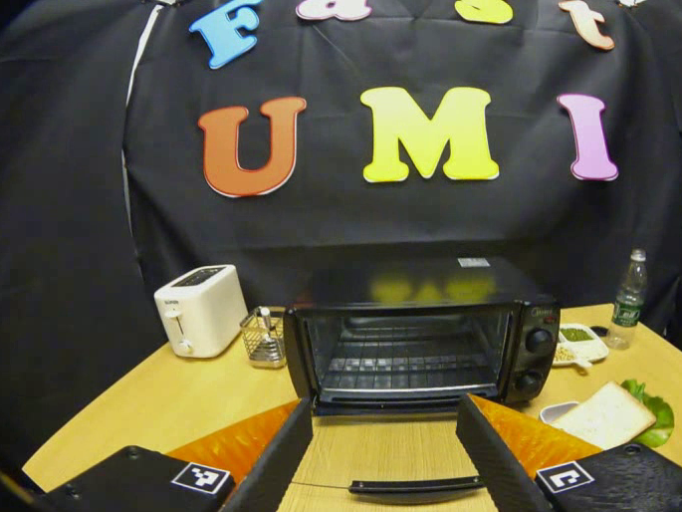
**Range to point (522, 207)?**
67.1cm.

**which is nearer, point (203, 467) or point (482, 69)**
Point (203, 467).

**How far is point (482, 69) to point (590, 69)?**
35.0cm.

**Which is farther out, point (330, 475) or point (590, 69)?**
Point (590, 69).

